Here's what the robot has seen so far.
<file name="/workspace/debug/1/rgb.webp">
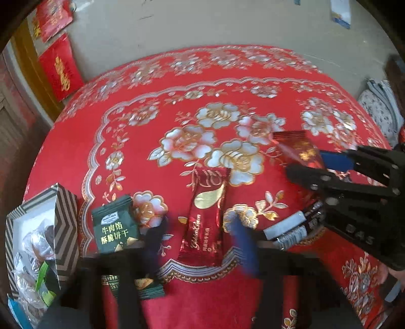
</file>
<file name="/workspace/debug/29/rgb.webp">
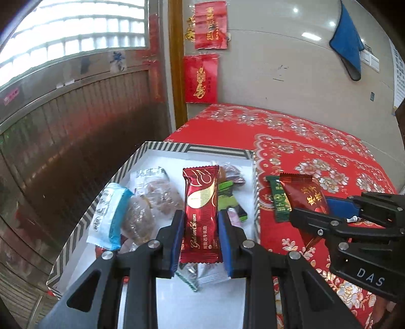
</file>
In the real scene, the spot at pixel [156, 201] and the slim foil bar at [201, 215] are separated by 3.8 inches, point to point.
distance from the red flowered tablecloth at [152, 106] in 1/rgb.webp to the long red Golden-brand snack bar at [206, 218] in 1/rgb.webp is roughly 7.3 inches
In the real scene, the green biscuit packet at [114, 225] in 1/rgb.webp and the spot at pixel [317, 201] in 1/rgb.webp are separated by 7.4 inches, point to point.
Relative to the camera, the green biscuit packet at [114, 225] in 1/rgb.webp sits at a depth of 4.6 inches.
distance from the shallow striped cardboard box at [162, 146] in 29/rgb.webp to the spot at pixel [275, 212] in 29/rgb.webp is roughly 9.6 inches
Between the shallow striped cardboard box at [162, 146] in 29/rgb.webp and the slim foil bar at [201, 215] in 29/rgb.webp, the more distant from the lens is the shallow striped cardboard box.
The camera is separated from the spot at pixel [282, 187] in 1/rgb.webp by 5.3 inches.
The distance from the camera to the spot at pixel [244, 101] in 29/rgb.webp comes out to 25.9 inches.
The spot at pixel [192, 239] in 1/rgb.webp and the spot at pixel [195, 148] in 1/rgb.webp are 3.7 inches apart.
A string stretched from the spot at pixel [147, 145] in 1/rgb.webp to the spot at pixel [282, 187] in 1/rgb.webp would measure 6.0 inches.
